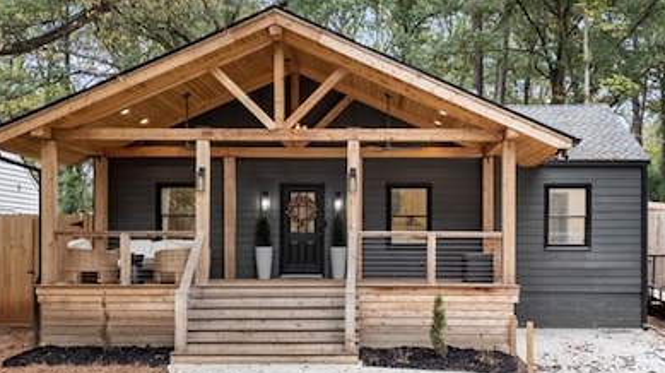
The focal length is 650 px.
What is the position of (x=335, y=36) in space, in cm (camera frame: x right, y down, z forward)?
(6, -208, 920)

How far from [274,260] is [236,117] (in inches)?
110

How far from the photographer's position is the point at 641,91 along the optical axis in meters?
26.3

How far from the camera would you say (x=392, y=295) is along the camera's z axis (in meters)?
9.06

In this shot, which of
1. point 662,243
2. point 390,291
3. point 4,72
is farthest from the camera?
point 4,72

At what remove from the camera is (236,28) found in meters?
9.25

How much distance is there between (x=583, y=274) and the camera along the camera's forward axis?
11620mm

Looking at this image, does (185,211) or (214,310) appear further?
(185,211)

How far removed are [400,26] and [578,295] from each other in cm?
1314

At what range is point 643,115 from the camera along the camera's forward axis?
31259mm

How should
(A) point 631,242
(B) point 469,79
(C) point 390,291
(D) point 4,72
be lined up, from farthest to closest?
(B) point 469,79 → (D) point 4,72 → (A) point 631,242 → (C) point 390,291

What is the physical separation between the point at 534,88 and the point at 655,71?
19.9ft

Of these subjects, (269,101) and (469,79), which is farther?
(469,79)

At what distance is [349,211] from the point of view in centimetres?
928

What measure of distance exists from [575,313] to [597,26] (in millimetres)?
14587

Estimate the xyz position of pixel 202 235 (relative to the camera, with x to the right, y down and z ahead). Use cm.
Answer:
(-187, 72, 949)

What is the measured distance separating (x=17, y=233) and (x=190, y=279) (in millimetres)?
4621

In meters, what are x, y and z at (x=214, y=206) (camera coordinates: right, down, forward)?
(-2.21, 0.38, 12.35)

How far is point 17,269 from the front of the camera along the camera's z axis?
11843mm

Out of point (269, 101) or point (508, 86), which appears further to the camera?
point (508, 86)

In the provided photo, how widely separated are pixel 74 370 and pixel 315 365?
2973mm

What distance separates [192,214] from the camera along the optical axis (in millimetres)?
12497

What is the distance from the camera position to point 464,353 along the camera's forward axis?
28.4 ft
